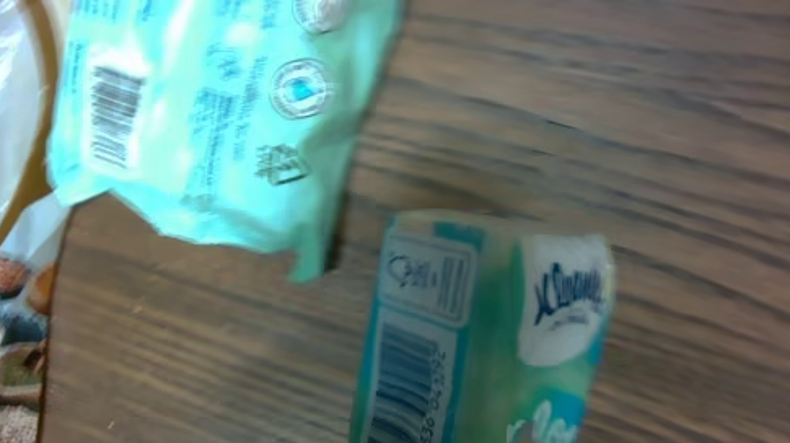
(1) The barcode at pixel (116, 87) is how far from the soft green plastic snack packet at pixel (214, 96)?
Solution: 0.026 metres.
